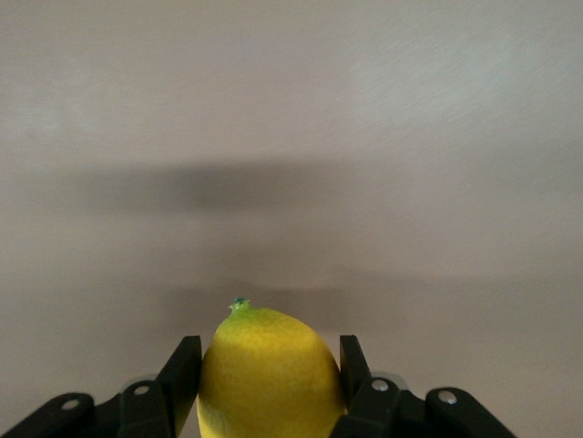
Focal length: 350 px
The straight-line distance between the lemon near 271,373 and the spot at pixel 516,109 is 17.3 centimeters.
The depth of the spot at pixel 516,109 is 17.8 centimeters.
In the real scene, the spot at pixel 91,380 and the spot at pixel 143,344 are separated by 5.3 centimeters, point to point.
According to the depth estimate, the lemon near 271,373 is 13.2 centimeters from the camera.
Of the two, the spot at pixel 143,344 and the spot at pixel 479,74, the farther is the spot at pixel 143,344.
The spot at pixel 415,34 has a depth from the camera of 17.5 centimeters.
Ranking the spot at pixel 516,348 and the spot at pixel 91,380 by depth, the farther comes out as the spot at pixel 91,380.
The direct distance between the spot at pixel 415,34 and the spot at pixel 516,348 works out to 18.6 centimeters.
